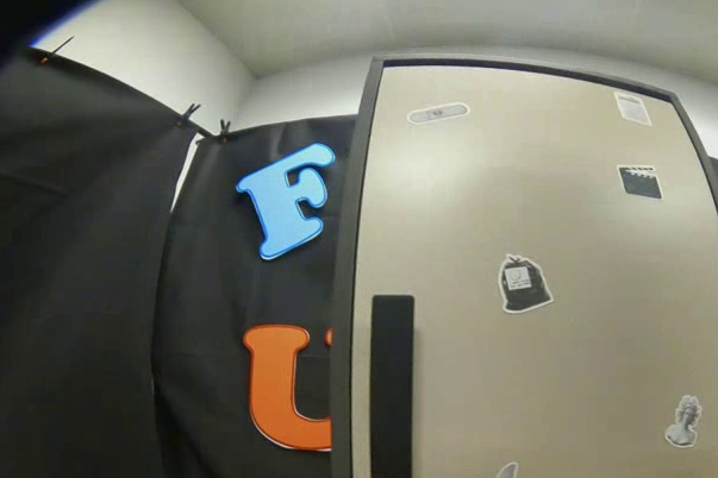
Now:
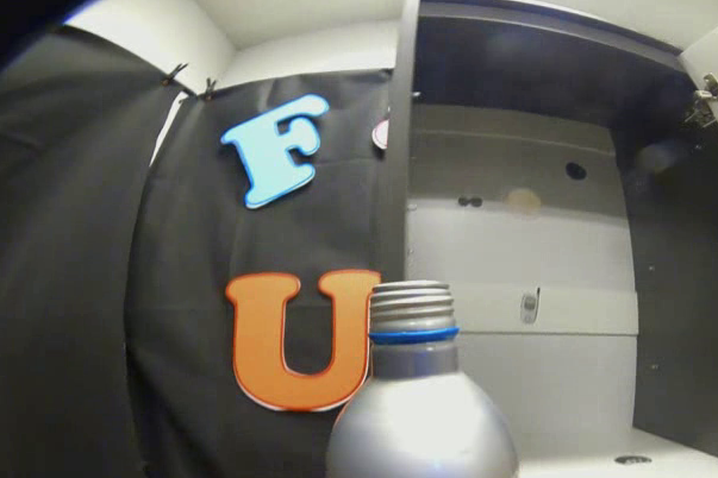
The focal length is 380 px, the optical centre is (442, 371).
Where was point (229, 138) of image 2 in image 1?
[243, 187]
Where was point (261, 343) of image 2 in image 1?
[274, 388]
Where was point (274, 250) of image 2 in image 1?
[286, 302]
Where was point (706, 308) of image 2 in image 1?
hidden
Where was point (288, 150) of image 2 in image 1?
[298, 202]
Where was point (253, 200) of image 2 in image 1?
[266, 252]
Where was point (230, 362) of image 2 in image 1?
[247, 404]
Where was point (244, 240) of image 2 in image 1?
[260, 291]
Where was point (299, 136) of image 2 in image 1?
[308, 187]
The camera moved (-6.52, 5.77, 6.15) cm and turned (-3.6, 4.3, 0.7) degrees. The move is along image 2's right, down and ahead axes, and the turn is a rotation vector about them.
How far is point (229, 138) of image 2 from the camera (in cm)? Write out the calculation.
Same point in image 1: (243, 187)
Lens distortion: too large to triangulate
Depth by eye ≈ 63.4 cm
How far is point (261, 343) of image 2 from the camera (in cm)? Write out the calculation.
Same point in image 1: (274, 388)
Lens distortion: too large to triangulate
Depth by eye ≈ 62.3 cm
